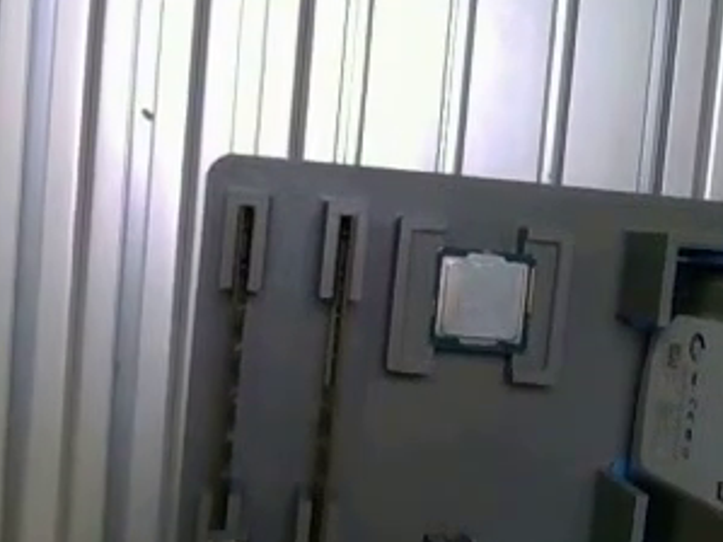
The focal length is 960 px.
Does the small square silver chip measure wider than 7 centimetres? (Y/N) -> N
Camera directions only: what left/right, up/down and forward/back move takes the small square silver chip at pixel (479, 303) to the ram at pixel (330, 410)? (Unit: centimeters) -> 5.4 centimetres left, 4.0 centimetres down, 0.9 centimetres forward
Using the small square silver chip as the anchor, which vertical direction in the image is the grey holder at pixel (460, 485)? Answer up or down. -> Down
